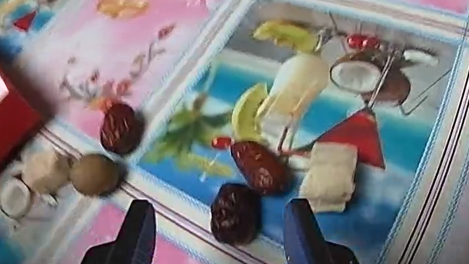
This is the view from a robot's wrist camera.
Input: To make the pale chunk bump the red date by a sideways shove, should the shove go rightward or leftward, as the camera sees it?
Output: leftward
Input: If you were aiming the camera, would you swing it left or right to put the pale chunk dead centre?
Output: right
